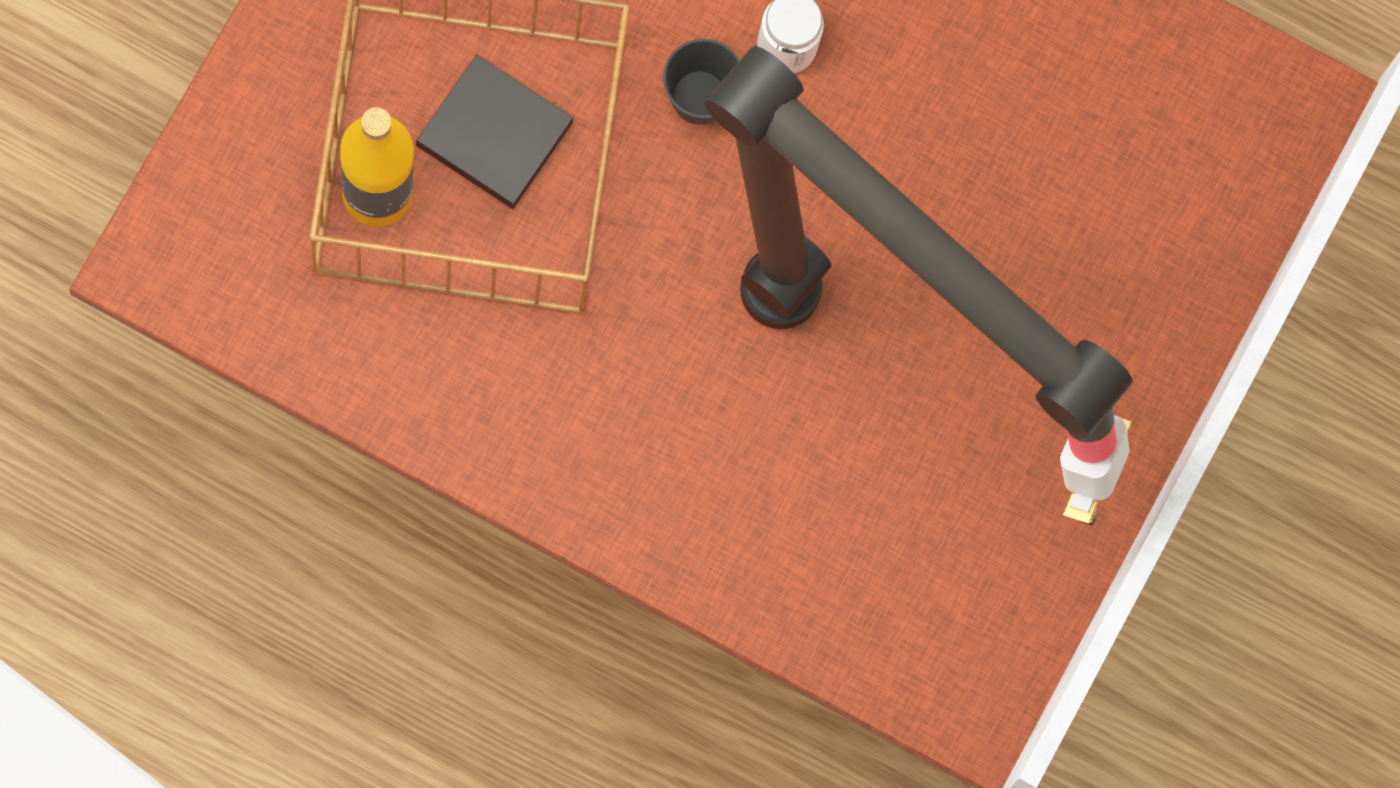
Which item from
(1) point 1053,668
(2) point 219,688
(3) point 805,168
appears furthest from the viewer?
(2) point 219,688

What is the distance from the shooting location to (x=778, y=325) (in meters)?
5.478

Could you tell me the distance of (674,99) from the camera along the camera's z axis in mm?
5537

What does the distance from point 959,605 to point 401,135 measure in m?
0.780

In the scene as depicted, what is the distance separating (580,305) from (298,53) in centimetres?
41.8

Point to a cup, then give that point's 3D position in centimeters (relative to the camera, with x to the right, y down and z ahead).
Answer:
(696,76), at (-0.4, -34.4, 554.6)

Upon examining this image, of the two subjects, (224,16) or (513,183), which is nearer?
(513,183)

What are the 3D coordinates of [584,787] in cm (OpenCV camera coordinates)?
(-14.0, 47.7, 620.5)

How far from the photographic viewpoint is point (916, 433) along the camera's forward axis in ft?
17.995

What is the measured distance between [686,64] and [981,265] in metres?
0.648

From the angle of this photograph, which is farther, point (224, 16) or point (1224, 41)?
point (224, 16)

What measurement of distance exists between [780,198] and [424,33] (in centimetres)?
58.6

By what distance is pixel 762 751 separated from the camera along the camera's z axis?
622.6 centimetres

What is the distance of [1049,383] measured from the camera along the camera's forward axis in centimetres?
501.1

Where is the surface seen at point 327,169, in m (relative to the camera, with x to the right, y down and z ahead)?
(-0.396, -0.239, 5.438)

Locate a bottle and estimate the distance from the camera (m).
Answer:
[377,168], 5.292 m

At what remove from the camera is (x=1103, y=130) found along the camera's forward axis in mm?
5564

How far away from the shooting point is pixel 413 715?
20.376 feet

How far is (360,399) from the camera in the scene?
545.8cm
